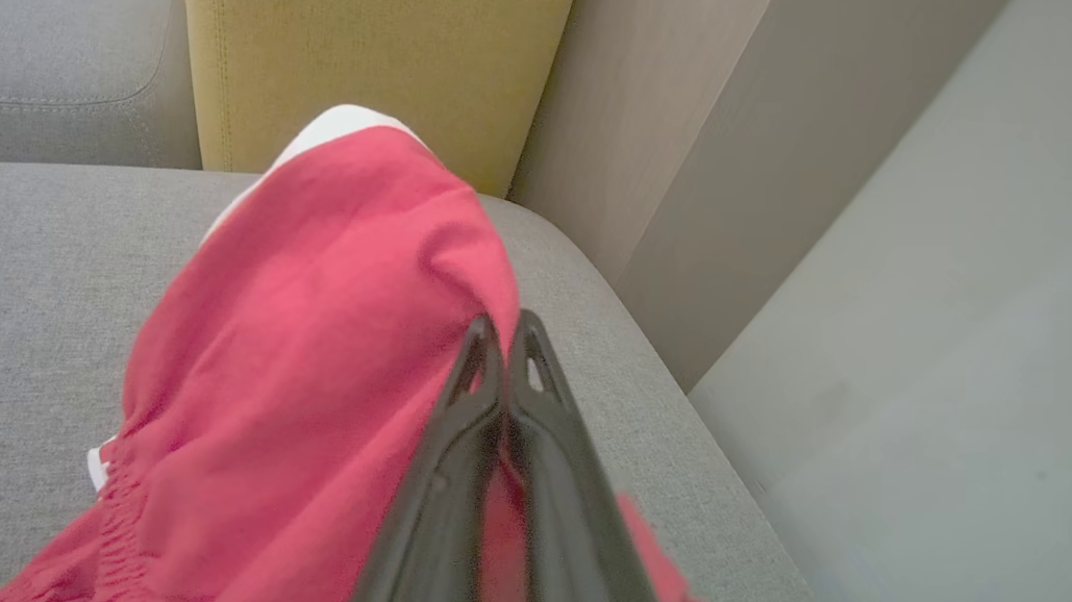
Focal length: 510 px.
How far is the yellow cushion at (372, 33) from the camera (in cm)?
41.6
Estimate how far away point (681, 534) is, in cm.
23.0
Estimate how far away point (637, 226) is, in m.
0.419
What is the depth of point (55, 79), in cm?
42.6
